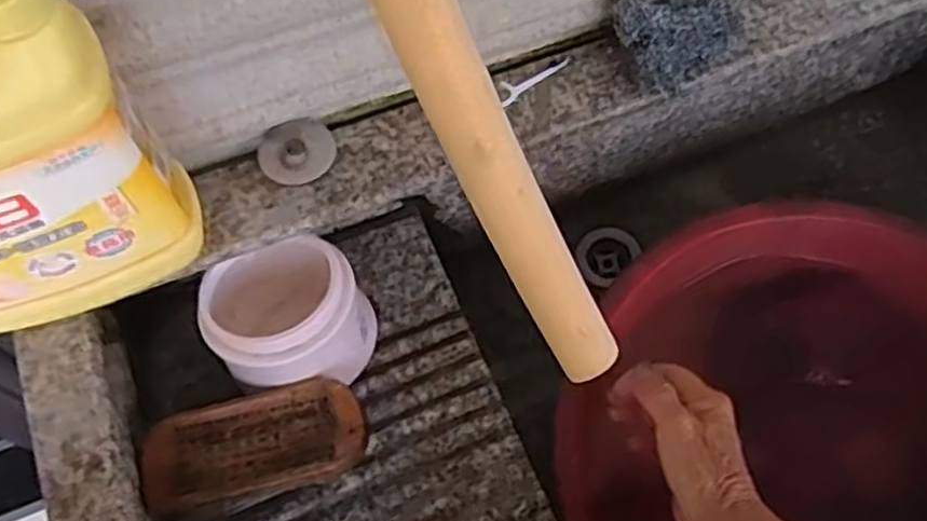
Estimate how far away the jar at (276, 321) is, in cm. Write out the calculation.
Edges: (197, 312), (375, 312)
True span ≈ 11.5 cm
Span in the image = 375 - 197 = 178 px
Focal length ≈ 800 px
Depth = focal length * true span / span in the image = 800 * 11.5 / 178 = 51.7 cm
